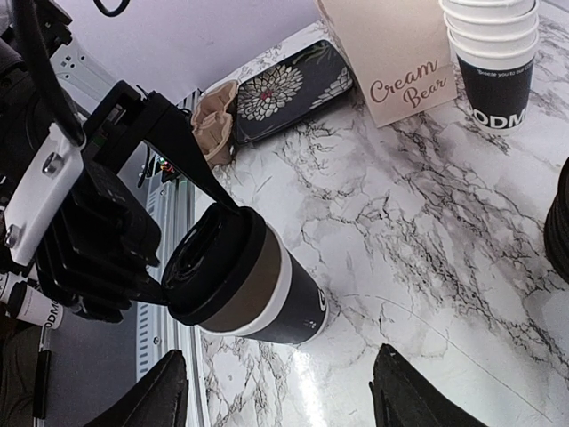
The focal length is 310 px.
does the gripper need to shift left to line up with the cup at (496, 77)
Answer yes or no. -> no
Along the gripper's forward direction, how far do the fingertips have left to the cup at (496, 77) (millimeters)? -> roughly 162 millimeters
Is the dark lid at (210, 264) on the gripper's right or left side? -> left
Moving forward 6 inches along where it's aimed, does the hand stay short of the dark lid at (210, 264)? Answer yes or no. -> no
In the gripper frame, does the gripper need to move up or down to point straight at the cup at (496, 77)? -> up
